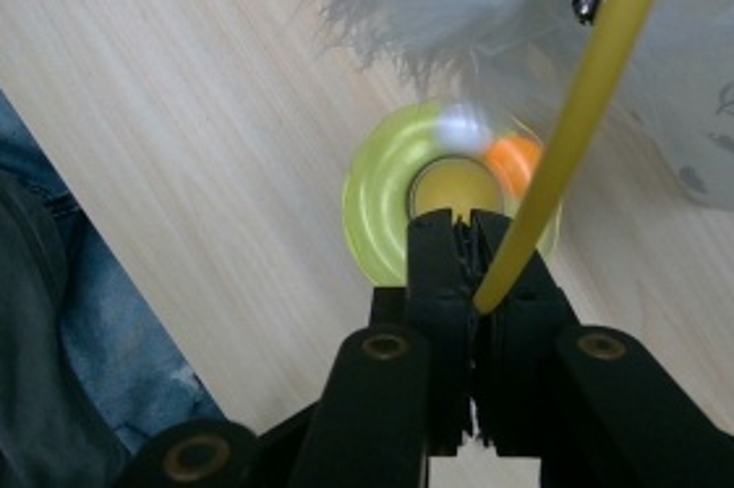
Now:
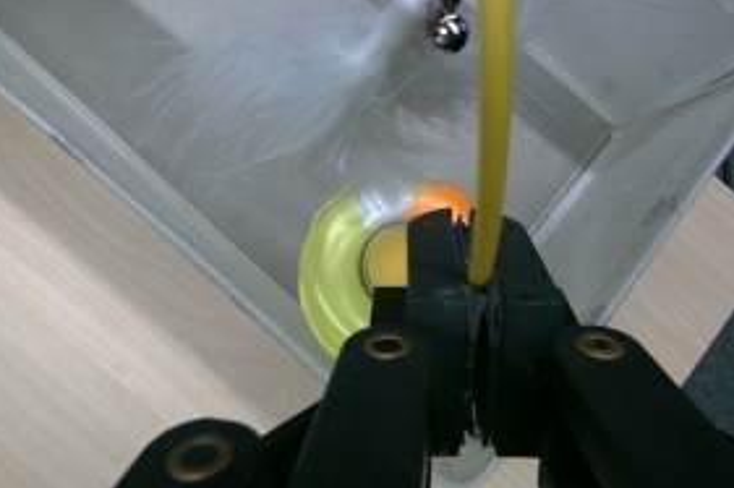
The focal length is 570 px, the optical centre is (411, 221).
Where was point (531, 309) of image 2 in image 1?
on the gripper
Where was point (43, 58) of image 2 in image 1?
out of view
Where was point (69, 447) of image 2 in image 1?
[296, 139]
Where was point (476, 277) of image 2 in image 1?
on the gripper
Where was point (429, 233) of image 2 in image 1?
on the gripper
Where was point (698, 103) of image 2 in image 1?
out of view
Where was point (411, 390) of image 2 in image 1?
on the gripper
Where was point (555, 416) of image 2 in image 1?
on the gripper
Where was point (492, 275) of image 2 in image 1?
on the gripper
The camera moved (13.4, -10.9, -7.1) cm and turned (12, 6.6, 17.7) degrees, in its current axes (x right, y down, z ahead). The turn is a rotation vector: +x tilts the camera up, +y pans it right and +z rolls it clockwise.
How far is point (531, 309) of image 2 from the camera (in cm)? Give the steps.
In image 1: it moves with the camera, so can't triangulate
Estimated depth: about 8.3 cm
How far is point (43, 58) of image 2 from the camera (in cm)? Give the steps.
In image 1: out of view, so can't triangulate
Estimated depth: about 42.0 cm
